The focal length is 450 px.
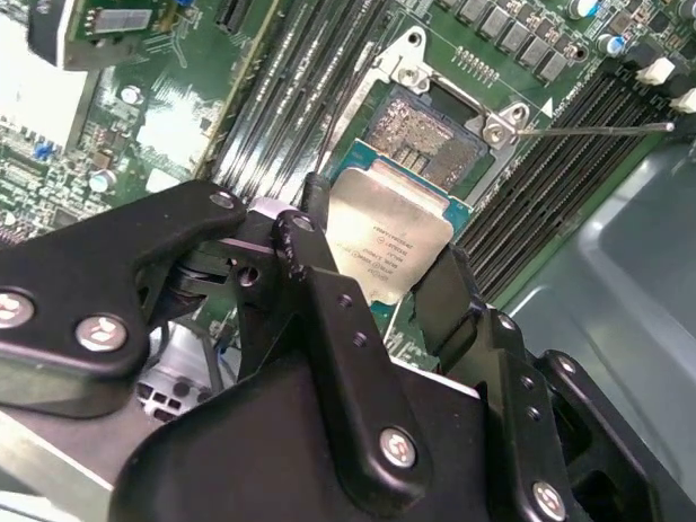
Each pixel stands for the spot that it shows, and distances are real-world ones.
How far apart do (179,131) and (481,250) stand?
0.157 meters

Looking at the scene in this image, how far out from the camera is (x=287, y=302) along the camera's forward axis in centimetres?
9.4

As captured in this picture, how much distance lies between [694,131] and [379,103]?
0.449 ft

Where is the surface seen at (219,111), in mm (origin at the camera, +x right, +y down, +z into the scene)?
(-58, -67, 200)

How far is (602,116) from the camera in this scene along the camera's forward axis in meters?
0.194

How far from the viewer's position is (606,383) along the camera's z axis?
17.0 centimetres

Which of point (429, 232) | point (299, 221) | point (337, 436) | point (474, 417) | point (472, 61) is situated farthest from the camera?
point (472, 61)

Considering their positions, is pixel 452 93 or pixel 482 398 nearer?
pixel 482 398

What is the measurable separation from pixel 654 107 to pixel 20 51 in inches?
10.50

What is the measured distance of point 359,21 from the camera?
0.179m

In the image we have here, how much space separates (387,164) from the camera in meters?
0.139

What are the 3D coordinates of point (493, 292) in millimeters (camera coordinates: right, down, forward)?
(78, 17, 240)

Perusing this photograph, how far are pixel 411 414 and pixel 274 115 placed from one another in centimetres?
16.1

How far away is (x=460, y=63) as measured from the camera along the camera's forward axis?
187 millimetres

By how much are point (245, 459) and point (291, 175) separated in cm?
16.8

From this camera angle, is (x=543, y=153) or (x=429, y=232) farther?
(x=543, y=153)

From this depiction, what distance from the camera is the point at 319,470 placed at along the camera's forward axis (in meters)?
0.061

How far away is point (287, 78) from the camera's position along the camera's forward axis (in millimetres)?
190

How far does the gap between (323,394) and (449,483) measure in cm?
2.4

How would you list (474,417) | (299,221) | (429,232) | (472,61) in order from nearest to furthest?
(474,417), (299,221), (429,232), (472,61)

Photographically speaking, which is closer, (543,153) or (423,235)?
(423,235)

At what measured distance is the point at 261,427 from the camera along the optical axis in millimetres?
63

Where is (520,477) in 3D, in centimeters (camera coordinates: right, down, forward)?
(2.6, 3.3, 6.8)
